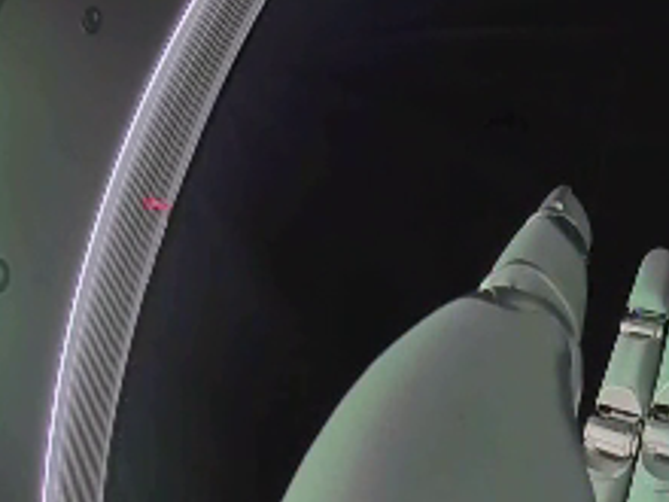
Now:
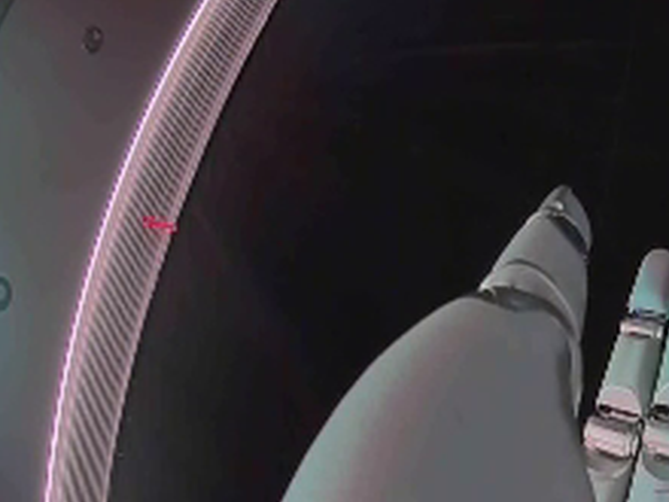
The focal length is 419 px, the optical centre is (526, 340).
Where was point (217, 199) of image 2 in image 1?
[215, 179]
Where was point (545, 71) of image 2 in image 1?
[543, 56]
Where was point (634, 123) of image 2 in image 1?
[630, 109]
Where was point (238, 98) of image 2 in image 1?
[236, 79]
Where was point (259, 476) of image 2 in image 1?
[256, 454]
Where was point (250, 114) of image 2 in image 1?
[248, 95]
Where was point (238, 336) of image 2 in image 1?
[236, 315]
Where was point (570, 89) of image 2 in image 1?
[567, 75]
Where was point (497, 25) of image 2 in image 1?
[495, 10]
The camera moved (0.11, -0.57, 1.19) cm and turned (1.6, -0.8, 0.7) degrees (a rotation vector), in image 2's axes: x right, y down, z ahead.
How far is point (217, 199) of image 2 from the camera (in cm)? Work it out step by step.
In image 1: (215, 179)
Lens distortion: too large to triangulate
Depth by eye ≈ 92.6 cm
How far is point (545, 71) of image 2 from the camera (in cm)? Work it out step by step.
In image 1: (543, 56)
Lens distortion: too large to triangulate
Depth by eye ≈ 72.2 cm
